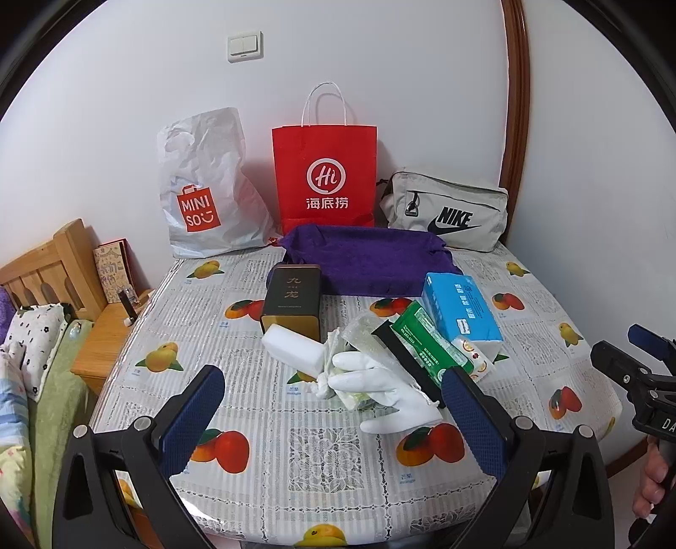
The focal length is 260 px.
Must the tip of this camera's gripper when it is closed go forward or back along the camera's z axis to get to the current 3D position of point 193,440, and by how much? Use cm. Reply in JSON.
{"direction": "back", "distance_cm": 5.8}

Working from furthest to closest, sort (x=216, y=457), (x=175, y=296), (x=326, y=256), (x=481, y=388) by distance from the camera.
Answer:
(x=326, y=256) > (x=175, y=296) > (x=481, y=388) > (x=216, y=457)

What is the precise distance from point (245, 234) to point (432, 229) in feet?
1.439

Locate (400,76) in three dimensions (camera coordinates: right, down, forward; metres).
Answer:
(0.177, -0.575, 0.491)

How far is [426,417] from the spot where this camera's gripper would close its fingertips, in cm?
18.1

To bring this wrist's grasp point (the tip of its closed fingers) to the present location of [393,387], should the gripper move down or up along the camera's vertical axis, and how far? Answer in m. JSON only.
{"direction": "down", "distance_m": 0.061}

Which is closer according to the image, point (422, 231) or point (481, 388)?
point (481, 388)

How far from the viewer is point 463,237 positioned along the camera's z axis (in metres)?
0.585

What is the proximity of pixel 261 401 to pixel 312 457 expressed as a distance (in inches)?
3.76

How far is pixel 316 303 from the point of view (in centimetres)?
34.7

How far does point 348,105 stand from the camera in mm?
539

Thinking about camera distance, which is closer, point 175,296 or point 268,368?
point 268,368

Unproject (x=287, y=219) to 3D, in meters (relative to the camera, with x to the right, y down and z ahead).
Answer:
(-0.113, -0.178, 0.602)

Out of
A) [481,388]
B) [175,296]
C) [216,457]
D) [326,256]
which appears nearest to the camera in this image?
[216,457]

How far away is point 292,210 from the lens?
585 mm

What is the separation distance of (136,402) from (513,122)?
112.9cm

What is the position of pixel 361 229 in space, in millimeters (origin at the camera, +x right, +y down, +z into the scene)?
(64, -152, 596)

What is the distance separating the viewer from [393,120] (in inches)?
22.47

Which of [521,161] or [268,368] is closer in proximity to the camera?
[268,368]

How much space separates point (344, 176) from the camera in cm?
53.3

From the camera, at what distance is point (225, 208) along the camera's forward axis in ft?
1.547

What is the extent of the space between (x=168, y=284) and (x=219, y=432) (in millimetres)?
364

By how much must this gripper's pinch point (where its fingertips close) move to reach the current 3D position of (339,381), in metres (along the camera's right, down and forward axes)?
(0.005, 0.050, 0.109)

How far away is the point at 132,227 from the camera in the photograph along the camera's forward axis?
0.633 metres

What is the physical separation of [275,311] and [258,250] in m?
0.294

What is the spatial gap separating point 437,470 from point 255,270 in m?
0.472

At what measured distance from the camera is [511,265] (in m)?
0.557
